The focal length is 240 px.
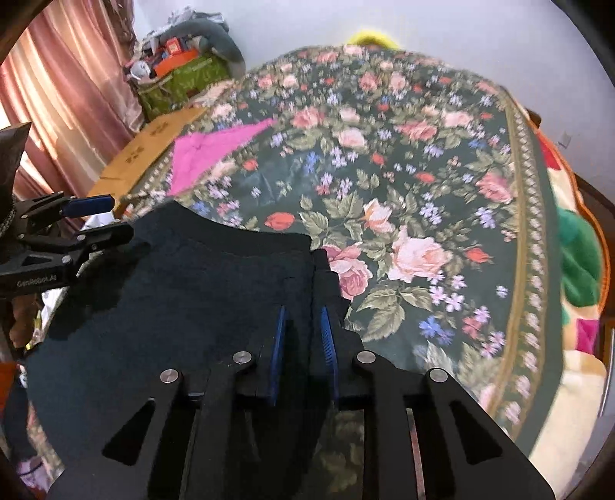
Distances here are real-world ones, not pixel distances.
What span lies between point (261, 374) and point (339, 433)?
0.092 metres

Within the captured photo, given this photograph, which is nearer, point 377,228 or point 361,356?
point 361,356

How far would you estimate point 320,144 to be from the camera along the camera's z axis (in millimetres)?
261

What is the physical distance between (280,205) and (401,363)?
0.189 metres

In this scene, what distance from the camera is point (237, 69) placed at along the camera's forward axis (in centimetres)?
126.8

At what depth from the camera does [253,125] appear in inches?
17.51

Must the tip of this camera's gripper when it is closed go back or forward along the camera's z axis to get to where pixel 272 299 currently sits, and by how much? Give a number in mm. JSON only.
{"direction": "forward", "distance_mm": 27}

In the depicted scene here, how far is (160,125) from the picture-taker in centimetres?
65.8

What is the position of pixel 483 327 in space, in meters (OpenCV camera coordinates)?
(0.131, 0.052, 0.127)

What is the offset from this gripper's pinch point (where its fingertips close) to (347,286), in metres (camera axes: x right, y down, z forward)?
(0.037, -0.011, 0.061)

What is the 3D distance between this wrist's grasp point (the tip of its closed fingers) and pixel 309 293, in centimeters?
3.2

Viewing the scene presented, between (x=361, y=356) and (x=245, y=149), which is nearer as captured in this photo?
(x=361, y=356)

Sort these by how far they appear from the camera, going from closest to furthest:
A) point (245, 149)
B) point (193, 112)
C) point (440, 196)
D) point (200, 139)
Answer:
point (440, 196) < point (245, 149) < point (200, 139) < point (193, 112)

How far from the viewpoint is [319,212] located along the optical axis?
0.234m

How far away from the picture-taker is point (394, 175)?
0.245 meters

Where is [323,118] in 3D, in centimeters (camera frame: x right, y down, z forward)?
(3.2, -19.1, 29.0)

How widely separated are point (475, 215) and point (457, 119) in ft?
0.685

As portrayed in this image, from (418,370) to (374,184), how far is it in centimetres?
18.3

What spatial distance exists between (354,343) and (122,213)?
0.657 m

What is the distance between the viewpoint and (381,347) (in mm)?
150

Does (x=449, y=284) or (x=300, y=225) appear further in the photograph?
(x=300, y=225)

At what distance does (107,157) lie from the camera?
1.110 metres

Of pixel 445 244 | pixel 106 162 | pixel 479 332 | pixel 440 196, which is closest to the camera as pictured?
pixel 479 332

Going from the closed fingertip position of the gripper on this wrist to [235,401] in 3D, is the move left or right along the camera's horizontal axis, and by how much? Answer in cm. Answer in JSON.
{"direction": "left", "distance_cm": 2.0}

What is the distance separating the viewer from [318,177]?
250 millimetres

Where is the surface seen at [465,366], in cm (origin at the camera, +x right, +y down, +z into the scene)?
(11.0, 7.4, 11.7)

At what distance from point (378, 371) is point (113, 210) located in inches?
25.87
